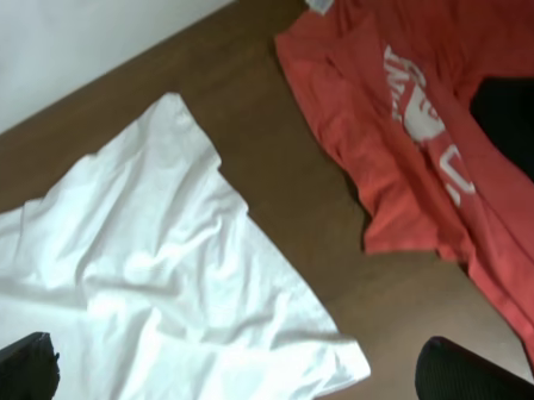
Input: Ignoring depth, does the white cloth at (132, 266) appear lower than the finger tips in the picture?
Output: No.
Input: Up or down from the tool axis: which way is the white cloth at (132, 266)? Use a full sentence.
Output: For pointing at the white cloth at (132, 266), the required vertical shift in the end effector's frame is down.
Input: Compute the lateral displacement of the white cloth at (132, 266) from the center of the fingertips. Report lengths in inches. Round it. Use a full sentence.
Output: I need to move sideways to line up with the white cloth at (132, 266), and the move is 5in left.
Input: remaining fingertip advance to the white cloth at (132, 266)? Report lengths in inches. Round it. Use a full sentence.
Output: The gripper's remaining advance to be level with the white cloth at (132, 266) is 13in.
